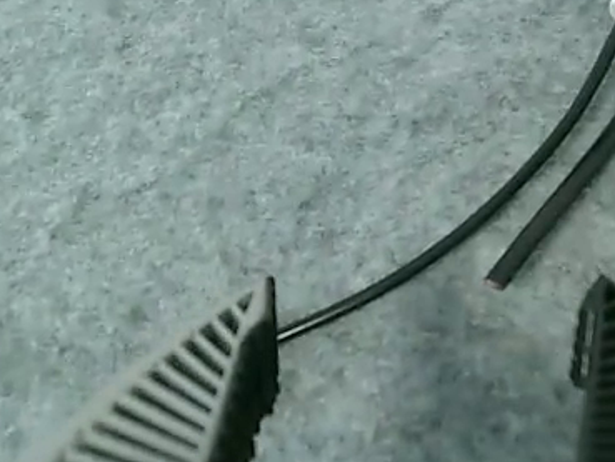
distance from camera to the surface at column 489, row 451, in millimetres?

I'd estimate 158 millimetres.

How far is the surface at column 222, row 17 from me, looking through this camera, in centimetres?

Looks like 24.6 centimetres.

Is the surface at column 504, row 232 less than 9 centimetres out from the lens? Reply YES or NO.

NO

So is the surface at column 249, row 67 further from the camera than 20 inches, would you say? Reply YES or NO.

NO

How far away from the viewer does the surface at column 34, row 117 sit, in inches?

Roughly 10.0 inches from the viewpoint.

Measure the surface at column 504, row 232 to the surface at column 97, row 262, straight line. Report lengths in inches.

Somewhere around 4.4 inches.

